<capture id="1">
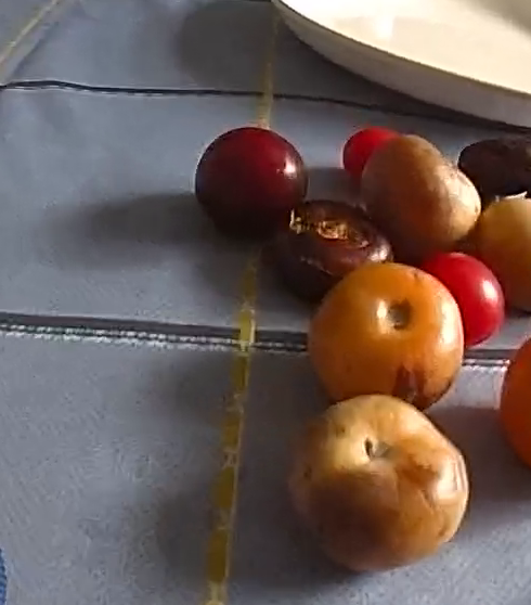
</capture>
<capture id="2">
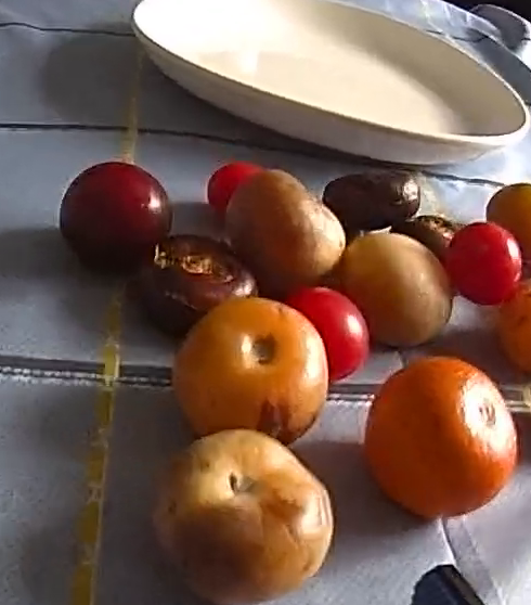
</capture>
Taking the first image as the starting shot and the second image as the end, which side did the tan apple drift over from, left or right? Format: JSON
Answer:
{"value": "right"}
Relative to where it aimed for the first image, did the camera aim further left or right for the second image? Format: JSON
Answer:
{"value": "right"}
